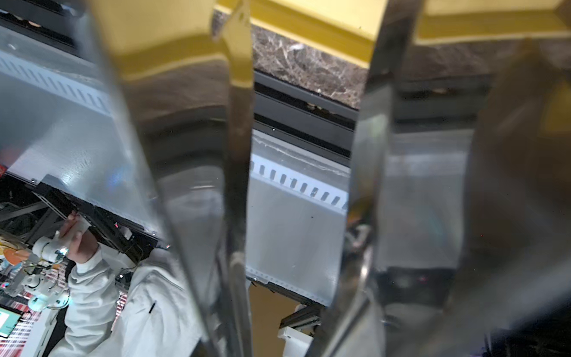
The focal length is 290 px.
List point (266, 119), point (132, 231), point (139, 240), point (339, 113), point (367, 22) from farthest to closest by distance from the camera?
point (139, 240) → point (132, 231) → point (266, 119) → point (339, 113) → point (367, 22)

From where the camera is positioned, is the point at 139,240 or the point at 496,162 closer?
the point at 496,162

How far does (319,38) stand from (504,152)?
90 millimetres

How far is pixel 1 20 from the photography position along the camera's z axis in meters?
0.229

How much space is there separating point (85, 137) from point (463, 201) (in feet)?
1.336

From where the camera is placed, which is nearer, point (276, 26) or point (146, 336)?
point (276, 26)

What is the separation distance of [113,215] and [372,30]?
2.249ft

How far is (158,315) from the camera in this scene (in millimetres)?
823

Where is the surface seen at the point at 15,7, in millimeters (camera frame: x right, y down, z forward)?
(-216, -128, 212)

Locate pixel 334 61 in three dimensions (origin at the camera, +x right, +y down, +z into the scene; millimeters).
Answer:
(29, -65, 167)

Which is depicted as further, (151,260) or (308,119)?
(151,260)

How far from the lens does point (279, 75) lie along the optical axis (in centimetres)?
18.9

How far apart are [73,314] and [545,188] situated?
0.950 metres

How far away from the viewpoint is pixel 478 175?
117 millimetres

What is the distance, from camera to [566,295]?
0.382ft

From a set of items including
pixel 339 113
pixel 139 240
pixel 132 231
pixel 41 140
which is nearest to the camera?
pixel 339 113

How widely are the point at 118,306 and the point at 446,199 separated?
3.133ft

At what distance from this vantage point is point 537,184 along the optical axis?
108 millimetres

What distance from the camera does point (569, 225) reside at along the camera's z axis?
0.102m

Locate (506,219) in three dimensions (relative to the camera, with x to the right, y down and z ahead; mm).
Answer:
(78, 13, 108)

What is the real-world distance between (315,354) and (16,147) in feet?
2.059

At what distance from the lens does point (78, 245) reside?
66.9 centimetres

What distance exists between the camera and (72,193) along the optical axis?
0.592 m
